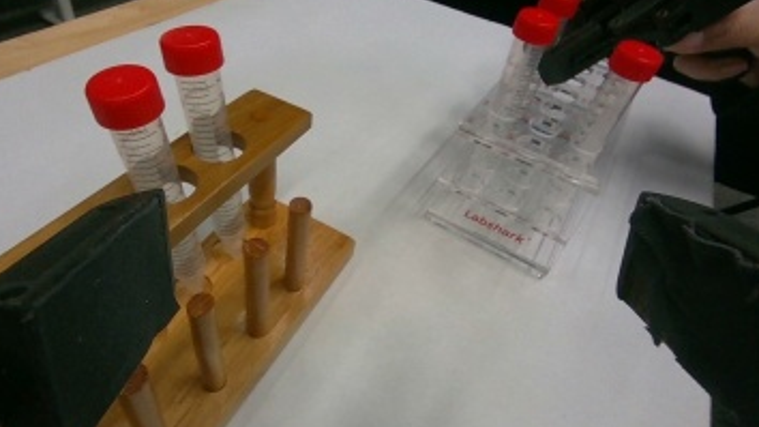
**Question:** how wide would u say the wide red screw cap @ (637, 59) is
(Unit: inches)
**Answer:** Somewhere near 0.8 in.

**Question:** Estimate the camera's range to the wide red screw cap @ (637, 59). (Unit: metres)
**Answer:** The depth is 0.211 m.

